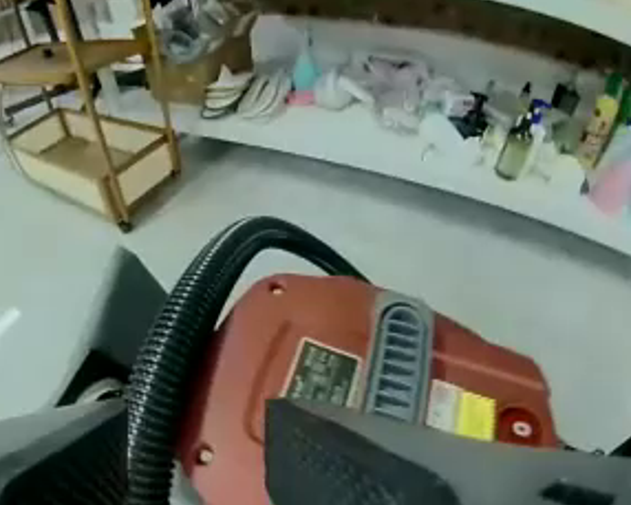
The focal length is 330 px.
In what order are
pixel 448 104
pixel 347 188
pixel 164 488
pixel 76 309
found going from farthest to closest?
pixel 347 188 → pixel 448 104 → pixel 76 309 → pixel 164 488

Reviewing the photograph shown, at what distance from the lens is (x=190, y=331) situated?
0.196 metres

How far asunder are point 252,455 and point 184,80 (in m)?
1.038

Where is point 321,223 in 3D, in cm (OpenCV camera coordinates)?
(1.7, -7.8, 93.4)

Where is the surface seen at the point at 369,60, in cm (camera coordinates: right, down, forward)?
(20.9, -62.9, 106.1)

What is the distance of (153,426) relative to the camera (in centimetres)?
15.6

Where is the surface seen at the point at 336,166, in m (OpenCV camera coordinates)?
(0.073, -0.272, 1.079)

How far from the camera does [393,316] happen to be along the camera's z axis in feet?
0.760

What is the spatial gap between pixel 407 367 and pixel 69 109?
1.422 meters

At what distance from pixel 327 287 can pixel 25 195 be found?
4.200 feet

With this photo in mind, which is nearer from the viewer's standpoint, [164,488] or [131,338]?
[164,488]

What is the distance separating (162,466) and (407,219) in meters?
0.905

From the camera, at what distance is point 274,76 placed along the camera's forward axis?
3.151ft

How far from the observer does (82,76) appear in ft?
1.706

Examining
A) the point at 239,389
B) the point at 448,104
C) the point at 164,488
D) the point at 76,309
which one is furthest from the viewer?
the point at 448,104

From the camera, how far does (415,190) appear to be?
1.032 metres

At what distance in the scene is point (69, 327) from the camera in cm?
63.5

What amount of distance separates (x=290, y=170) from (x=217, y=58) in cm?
41.9

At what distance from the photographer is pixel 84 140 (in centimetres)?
107.4

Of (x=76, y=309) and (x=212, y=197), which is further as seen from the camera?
(x=212, y=197)

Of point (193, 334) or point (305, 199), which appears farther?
point (305, 199)

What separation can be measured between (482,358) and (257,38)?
1465mm

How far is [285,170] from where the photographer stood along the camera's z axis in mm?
1062
